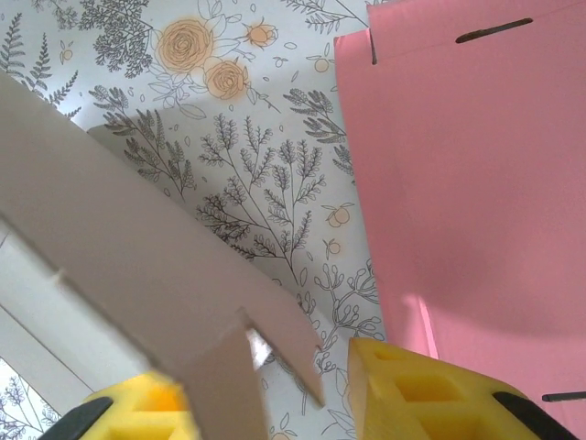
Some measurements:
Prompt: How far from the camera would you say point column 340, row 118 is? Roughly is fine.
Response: 0.23m

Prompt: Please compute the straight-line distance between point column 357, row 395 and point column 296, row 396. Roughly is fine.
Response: 0.15m

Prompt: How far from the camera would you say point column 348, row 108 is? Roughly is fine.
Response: 0.22m

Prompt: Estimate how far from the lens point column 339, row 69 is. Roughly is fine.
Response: 0.22m

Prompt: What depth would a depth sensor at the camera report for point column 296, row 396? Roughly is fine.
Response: 0.21m

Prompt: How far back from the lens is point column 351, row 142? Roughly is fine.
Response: 0.21m

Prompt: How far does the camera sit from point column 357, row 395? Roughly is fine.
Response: 0.08m

